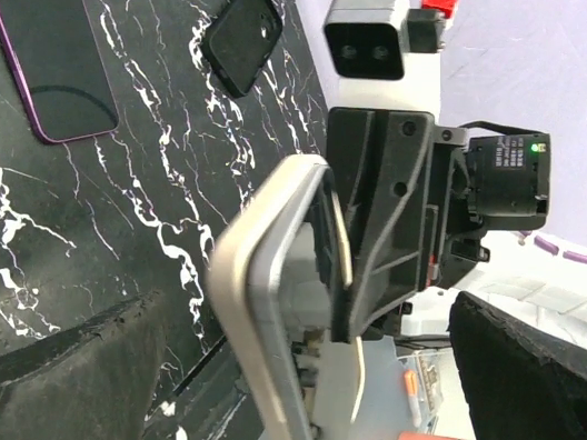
Guess how far the surface at (549, 322) is from the lens. -> The picture puts the surface at (549, 322) at a depth of 44.2 centimetres.
Guess how far the surface at (337, 128) is from the lens. -> The picture puts the surface at (337, 128) at a depth of 26.1 centimetres.
Guess how far the surface at (584, 101) is from the lens. -> The picture puts the surface at (584, 101) at a depth of 60.3 centimetres.
Guess how far the surface at (475, 378) is from the lens. -> The picture puts the surface at (475, 378) at a depth of 11.9 centimetres.
Guess how far the surface at (351, 297) is from the lens. -> The picture puts the surface at (351, 297) at a depth of 21.5 centimetres.
Guess how far the surface at (368, 226) is from the lens. -> The picture puts the surface at (368, 226) at a depth of 23.2 centimetres.
